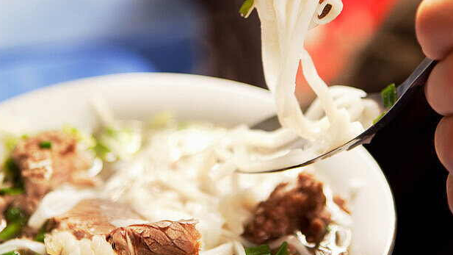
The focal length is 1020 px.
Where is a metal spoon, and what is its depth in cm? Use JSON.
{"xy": [306, 148], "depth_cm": 40.1}
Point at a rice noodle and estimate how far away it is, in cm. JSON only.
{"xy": [287, 16], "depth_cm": 39.3}
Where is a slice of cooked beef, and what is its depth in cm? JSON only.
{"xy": [125, 253], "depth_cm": 37.2}
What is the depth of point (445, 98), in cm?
32.9
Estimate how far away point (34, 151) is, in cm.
42.7
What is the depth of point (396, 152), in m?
0.560
